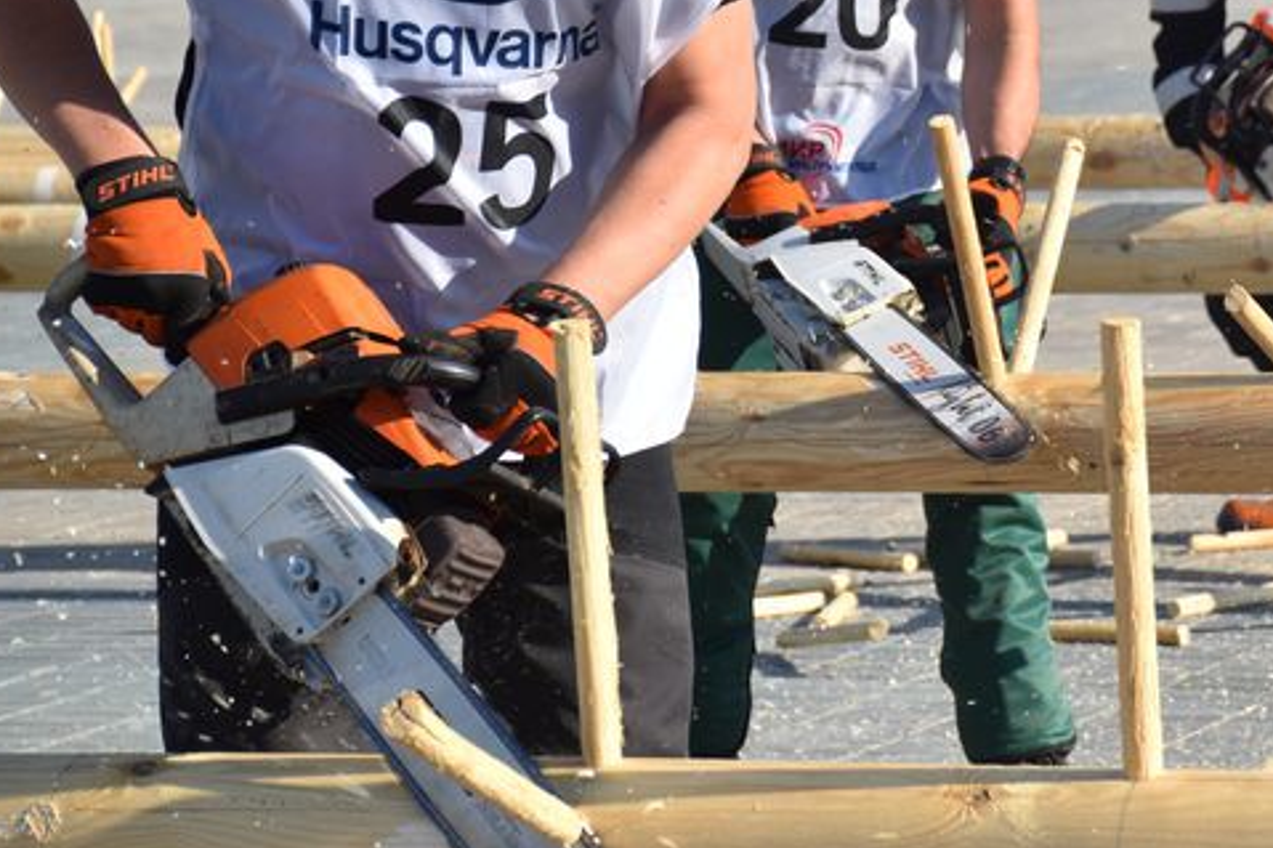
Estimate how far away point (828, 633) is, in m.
12.633
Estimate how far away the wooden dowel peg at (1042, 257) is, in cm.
923.4
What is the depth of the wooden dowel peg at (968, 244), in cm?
878.1
